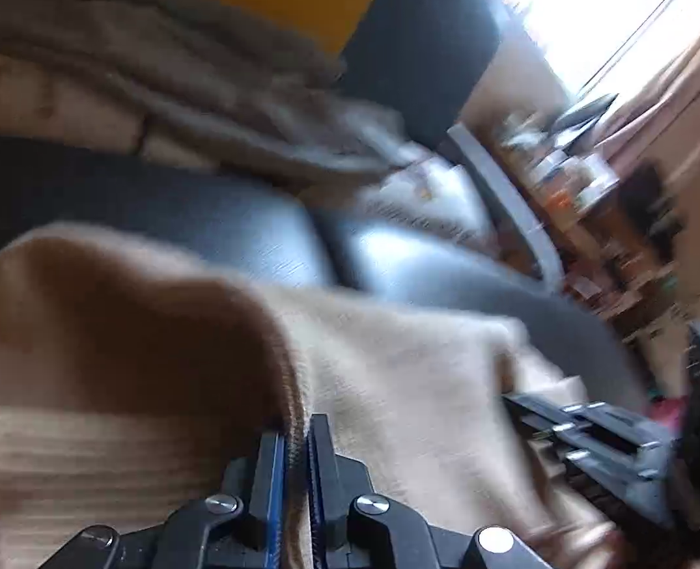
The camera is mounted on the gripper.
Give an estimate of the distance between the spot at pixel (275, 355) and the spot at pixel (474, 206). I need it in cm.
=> ~79.1 cm
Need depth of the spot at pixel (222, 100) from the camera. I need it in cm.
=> ~43.8 cm
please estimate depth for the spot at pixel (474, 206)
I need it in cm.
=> ~82.7 cm
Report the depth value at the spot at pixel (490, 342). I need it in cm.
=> ~25.1 cm
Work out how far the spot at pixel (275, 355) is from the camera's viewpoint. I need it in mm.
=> ~119 mm
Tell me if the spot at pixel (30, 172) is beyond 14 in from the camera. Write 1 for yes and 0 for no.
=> 0
